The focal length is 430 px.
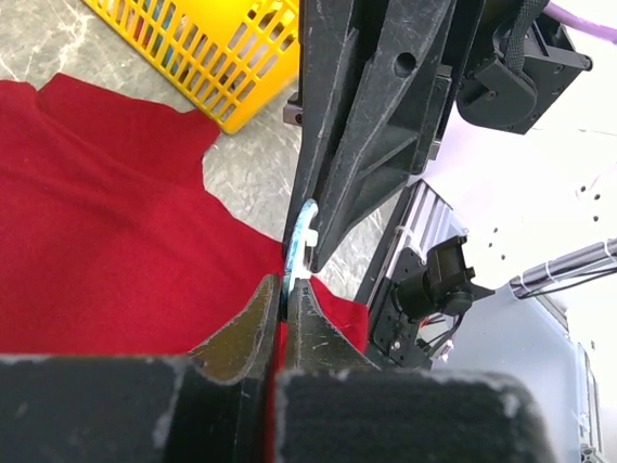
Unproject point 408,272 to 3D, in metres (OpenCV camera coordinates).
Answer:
(0.159, 0.066, 0.679)

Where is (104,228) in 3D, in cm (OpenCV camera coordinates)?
(-20.7, -0.3, 42.8)

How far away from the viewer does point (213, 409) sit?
0.045 metres

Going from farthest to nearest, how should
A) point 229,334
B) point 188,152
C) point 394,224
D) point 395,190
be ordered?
point 394,224, point 188,152, point 395,190, point 229,334

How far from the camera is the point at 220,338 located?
3.56 inches

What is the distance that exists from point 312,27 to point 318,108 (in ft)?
0.095

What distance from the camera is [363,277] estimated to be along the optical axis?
62.6 centimetres

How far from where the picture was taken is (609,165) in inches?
16.50

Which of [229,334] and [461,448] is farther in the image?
[229,334]

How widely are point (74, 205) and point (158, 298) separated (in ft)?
0.410

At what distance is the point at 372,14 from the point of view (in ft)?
0.492

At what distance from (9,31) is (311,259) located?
1.689 feet

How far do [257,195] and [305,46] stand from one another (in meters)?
0.426

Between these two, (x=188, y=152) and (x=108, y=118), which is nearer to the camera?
(x=108, y=118)

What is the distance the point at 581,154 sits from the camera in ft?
2.275

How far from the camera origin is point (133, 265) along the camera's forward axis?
16.95 inches

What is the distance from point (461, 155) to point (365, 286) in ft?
1.099

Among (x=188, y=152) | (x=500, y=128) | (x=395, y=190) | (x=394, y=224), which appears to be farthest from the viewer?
(x=394, y=224)

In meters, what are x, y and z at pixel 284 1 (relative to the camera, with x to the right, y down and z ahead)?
(-0.023, -0.222, 0.410)

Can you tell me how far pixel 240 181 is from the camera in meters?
0.568

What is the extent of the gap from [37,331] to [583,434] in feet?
2.921

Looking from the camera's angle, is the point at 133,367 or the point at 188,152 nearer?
the point at 133,367

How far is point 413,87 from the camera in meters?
0.169
